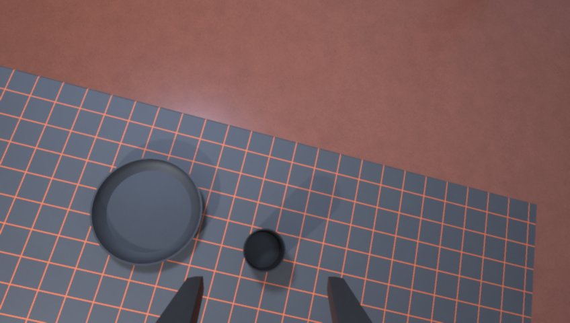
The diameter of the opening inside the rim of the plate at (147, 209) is 132 millimeters.
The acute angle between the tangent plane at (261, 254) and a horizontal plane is 0 degrees.
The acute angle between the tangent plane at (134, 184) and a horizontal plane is 0 degrees.
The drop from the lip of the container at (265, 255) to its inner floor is 46 millimeters.
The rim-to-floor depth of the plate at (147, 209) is 13 millimeters.
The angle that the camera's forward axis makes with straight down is 15 degrees.
